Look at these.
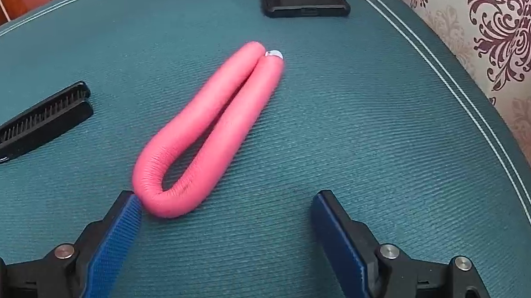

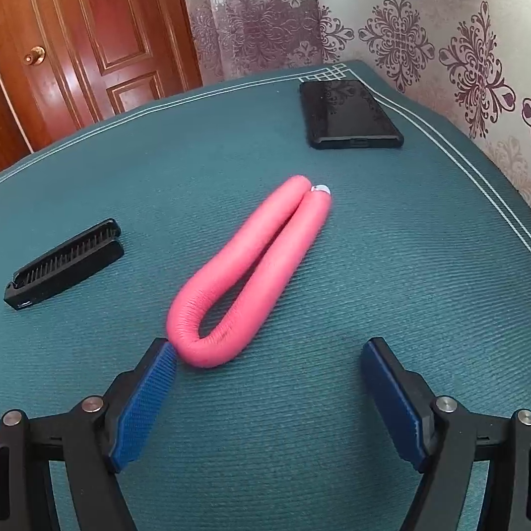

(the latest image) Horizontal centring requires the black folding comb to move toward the right.
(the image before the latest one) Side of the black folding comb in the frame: left.
